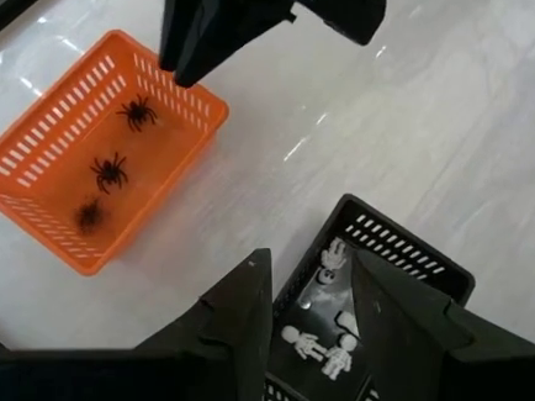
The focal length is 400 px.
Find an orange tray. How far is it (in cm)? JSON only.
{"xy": [31, 175], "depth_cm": 30.5}
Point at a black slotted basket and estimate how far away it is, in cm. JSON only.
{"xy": [356, 223], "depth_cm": 30.4}
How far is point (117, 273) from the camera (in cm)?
31.0
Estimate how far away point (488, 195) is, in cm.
35.4
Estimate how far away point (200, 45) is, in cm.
22.5
